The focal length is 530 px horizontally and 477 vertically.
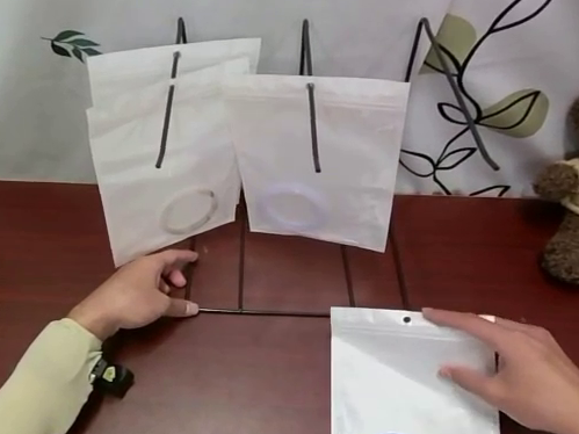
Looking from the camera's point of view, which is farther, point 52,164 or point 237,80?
point 52,164

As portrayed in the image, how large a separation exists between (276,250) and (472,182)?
291 mm

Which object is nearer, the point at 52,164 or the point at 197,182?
the point at 197,182

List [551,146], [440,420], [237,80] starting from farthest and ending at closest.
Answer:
[551,146], [440,420], [237,80]

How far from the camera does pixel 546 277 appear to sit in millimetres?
673

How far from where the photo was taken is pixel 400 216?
2.432 feet

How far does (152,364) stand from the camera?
56.1cm

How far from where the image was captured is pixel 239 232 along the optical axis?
690 millimetres

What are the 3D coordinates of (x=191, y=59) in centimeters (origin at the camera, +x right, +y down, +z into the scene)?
(-8.8, -15.6, 47.7)

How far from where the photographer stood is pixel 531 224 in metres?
0.761

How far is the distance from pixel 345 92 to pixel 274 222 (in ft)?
0.718

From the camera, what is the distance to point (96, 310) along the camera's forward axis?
1.598ft

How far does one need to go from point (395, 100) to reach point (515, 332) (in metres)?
0.248

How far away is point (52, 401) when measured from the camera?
1.452 ft

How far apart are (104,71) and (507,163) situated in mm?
526

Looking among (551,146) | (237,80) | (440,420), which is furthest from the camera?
(551,146)

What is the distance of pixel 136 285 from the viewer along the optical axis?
529mm

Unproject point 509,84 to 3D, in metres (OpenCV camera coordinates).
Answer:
(0.240, -0.162, 0.637)

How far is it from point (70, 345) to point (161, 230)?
6.82 inches

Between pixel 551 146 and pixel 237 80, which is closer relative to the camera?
pixel 237 80

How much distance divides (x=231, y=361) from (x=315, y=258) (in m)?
0.184

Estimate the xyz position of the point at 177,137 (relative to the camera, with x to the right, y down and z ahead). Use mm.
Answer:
(-106, -82, 494)

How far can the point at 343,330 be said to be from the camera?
580 mm
